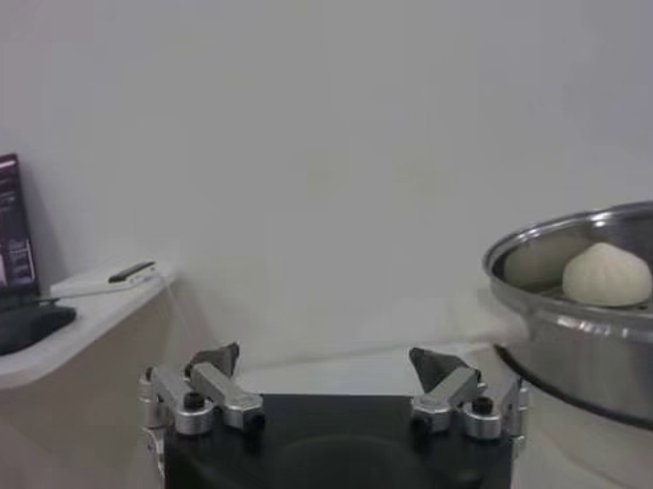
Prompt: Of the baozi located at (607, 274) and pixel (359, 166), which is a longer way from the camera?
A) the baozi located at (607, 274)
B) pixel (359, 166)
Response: B

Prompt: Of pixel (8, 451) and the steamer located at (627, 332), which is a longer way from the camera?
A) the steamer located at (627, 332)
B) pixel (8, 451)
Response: B

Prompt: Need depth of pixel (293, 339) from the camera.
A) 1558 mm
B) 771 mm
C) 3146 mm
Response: B

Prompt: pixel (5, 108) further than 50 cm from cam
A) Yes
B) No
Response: A

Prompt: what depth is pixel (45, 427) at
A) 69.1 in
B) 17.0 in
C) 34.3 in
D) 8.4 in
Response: C

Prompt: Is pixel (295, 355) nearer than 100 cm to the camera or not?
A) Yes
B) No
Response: A

